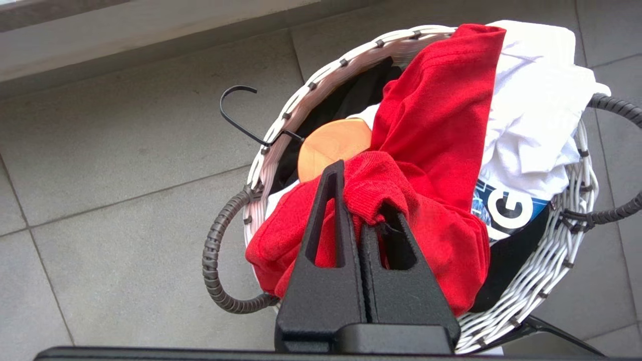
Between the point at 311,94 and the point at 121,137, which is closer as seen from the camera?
the point at 311,94

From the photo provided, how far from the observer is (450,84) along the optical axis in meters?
0.289

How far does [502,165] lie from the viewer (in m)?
0.355

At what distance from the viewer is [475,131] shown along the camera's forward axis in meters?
0.315

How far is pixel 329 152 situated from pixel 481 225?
0.157 metres

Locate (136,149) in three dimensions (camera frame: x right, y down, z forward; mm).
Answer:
(-369, -72, 650)

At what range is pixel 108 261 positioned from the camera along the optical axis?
2.174 ft

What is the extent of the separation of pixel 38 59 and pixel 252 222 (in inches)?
18.15

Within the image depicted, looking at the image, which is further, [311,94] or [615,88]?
[615,88]

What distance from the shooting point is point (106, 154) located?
2.117ft

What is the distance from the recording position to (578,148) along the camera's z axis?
13.60 inches

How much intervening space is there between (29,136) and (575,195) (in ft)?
2.948

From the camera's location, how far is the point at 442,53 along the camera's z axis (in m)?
0.279

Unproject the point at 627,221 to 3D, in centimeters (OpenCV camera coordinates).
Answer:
(70.7, 8.2, 74.4)

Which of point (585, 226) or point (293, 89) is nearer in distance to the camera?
point (585, 226)

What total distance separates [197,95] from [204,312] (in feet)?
1.480

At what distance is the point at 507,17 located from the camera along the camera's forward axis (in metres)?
0.677
